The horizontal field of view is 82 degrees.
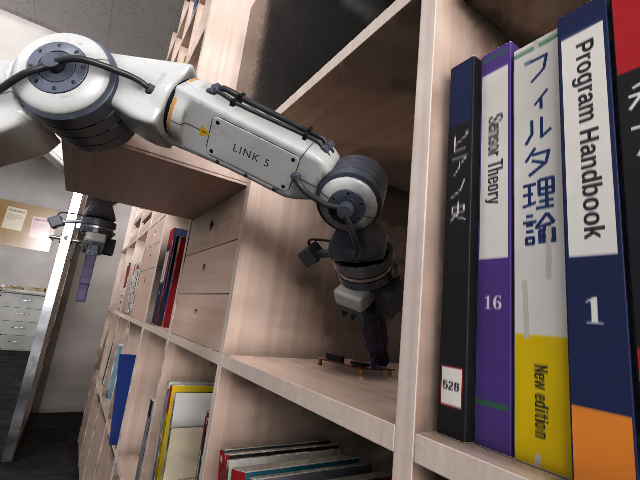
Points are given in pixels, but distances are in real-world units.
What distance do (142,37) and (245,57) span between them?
209.1cm

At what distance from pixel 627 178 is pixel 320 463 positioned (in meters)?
0.443

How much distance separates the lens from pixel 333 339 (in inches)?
23.44

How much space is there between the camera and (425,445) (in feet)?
0.684

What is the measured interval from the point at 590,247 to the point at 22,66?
45.4 cm

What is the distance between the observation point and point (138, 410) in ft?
3.317

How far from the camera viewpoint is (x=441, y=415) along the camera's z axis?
0.218 m

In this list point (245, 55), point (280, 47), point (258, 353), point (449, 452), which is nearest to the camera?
point (449, 452)

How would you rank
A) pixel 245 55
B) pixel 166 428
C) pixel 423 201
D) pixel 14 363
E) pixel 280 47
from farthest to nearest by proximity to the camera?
pixel 14 363 → pixel 245 55 → pixel 280 47 → pixel 166 428 → pixel 423 201

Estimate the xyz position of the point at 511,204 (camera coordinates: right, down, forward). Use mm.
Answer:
(113, -21, 217)

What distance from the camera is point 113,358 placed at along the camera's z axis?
157.5 cm

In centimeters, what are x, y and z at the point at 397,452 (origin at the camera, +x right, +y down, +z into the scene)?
(4.7, 12.9, 22.3)

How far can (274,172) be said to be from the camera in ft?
1.206

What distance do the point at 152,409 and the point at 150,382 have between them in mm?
233

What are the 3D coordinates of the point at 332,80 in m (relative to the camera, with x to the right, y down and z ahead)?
(0.014, -0.184, 0.423)

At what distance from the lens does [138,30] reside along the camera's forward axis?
8.582 ft

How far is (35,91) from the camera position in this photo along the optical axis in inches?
12.90

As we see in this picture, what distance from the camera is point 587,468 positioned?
0.509 ft

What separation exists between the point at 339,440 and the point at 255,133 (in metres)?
0.483

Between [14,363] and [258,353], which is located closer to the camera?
[258,353]

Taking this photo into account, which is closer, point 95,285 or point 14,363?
point 95,285

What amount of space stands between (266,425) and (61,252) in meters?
1.861

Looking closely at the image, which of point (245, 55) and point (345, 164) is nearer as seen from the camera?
point (345, 164)
